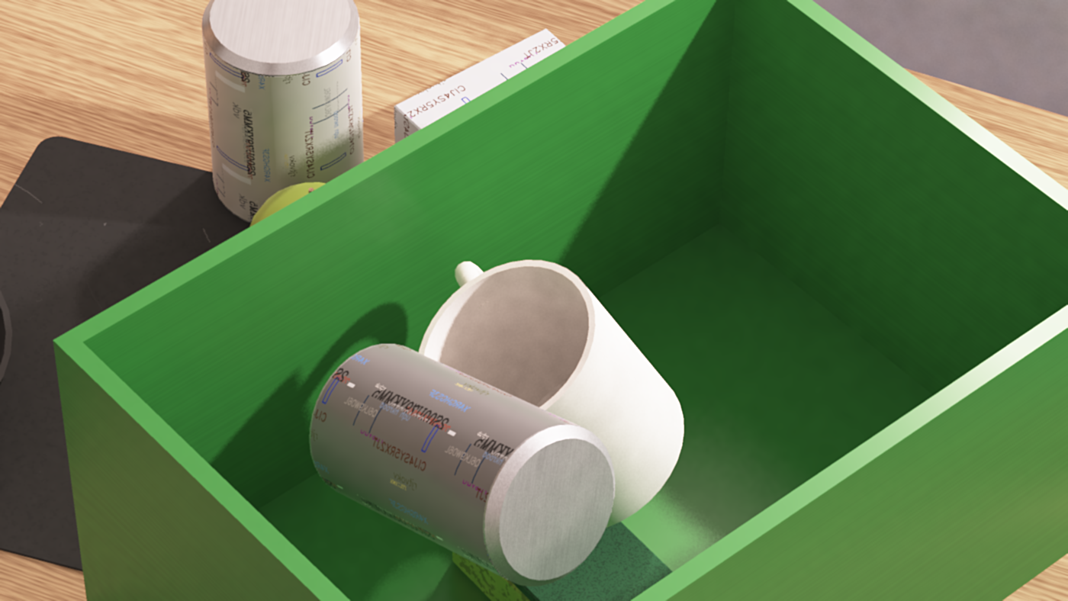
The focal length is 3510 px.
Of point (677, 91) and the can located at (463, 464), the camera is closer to the can located at (463, 464).
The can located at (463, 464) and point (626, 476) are 0.5 feet apart.
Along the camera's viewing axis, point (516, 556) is 4.4 feet out.
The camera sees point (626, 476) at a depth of 4.9 feet.
